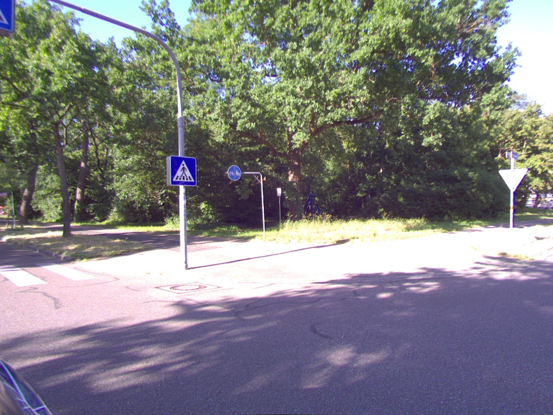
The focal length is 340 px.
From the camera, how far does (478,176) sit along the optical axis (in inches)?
1046

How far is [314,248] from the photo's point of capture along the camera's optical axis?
40.6ft

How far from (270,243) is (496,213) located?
22.6 meters

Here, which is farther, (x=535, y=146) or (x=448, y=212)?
(x=535, y=146)

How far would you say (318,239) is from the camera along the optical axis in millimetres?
14144

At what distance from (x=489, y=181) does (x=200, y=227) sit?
21553 millimetres

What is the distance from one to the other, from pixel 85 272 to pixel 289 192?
45.5 ft

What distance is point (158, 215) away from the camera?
3091cm

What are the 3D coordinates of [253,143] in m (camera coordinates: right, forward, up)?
(-1.70, 25.14, 4.54)

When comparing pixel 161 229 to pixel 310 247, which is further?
pixel 161 229

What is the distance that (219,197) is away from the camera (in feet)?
71.7

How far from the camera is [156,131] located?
19.6 metres

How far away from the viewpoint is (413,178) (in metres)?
28.3

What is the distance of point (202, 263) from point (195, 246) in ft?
13.9

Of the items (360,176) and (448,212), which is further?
(360,176)

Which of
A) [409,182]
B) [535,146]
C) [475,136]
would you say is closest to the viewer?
[475,136]

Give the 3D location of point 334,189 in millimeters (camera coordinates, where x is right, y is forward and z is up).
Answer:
(7237, 42493, 2191)

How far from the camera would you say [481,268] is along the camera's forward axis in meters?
8.77

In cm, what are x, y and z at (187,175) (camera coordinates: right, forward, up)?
(-235, 915, 83)

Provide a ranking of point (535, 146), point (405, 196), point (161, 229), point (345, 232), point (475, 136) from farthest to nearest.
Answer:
point (535, 146) → point (405, 196) → point (161, 229) → point (475, 136) → point (345, 232)

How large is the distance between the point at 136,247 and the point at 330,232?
9.09 m

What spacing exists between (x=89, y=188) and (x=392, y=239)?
122ft

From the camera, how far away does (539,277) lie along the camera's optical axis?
7346mm
